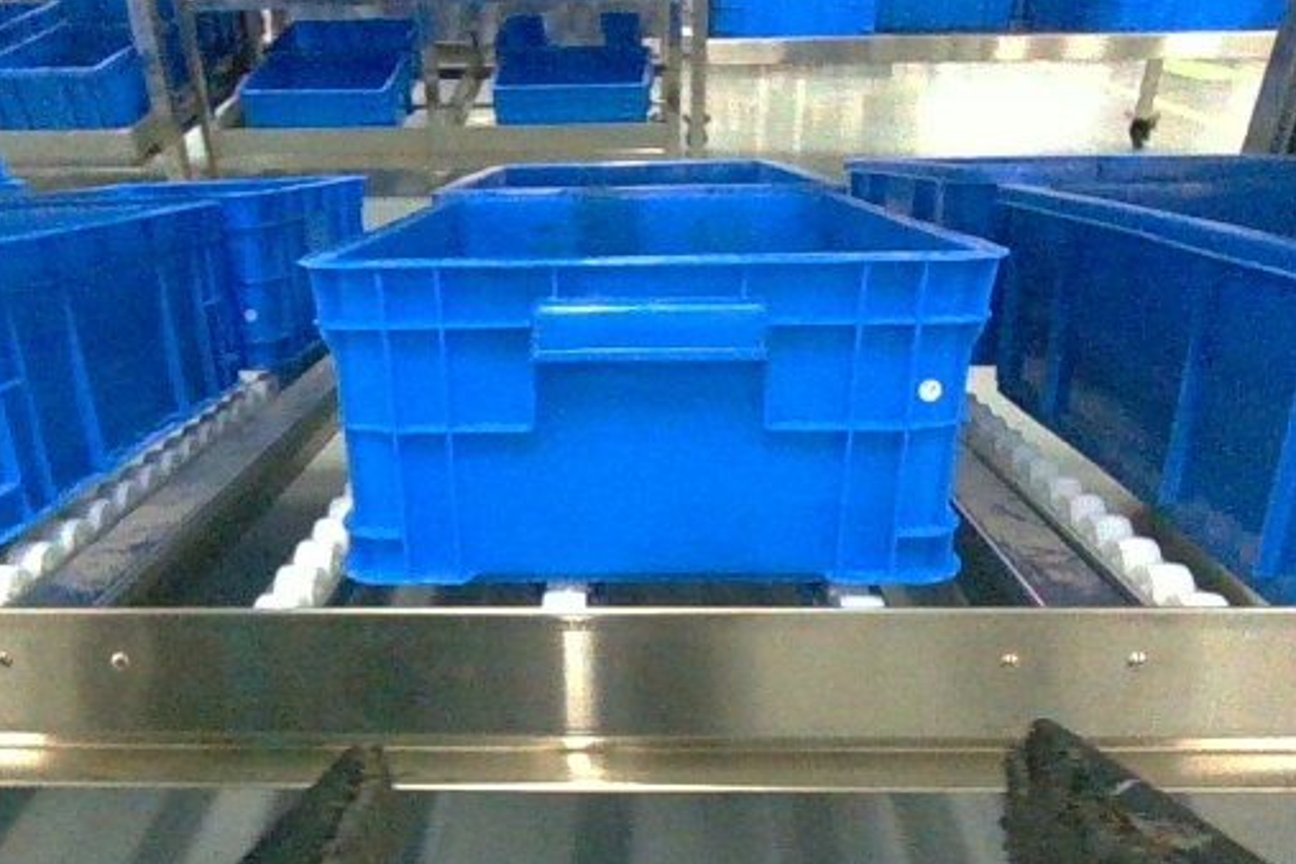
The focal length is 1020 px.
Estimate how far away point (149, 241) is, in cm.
74.6
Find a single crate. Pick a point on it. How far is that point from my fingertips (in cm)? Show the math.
Where the fingertips would meet: at (673, 796), depth ≈ 10.1 cm
Single crate: at (645, 379), depth ≈ 46.2 cm
Forward = object depth − fingertip depth = 46.2 − 10.1 = 36.1 cm
Right of the fingertips ≈ 1.9 cm
Down from the fingertips ≈ -10.8 cm
Distance = √(forward² + right² + down²) = √(36.1² + 1.9² + (-10.8)²) = 37.7 cm
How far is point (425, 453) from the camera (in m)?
0.491
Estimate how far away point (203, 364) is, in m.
0.855
